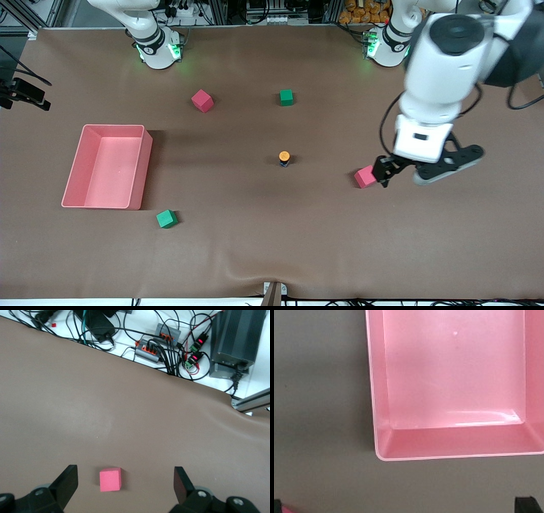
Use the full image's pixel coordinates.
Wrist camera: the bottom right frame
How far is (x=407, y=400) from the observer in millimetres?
643

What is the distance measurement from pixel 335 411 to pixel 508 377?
0.285 metres

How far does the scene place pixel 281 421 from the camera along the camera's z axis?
2.178 feet

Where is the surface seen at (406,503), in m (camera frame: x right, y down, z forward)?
(-0.003, 0.153, 0.694)

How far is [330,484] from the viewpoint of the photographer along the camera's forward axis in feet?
2.270

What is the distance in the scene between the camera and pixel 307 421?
66.1 cm

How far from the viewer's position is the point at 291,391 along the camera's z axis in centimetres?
64.8

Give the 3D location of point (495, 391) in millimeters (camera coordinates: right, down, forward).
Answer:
(139, -33, 629)

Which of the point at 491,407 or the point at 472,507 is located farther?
the point at 472,507

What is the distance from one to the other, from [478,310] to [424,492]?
1.037 ft

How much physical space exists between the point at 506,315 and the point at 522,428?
180 millimetres

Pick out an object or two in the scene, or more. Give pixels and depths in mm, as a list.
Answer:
- pink tray (373, 369): 546 mm

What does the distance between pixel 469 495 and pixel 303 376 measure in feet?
1.108

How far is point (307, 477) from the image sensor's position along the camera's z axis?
2.264 feet

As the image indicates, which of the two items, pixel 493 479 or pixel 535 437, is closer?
pixel 535 437

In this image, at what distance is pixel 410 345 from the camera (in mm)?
616

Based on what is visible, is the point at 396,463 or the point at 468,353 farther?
the point at 396,463

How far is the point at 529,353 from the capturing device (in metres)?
0.591
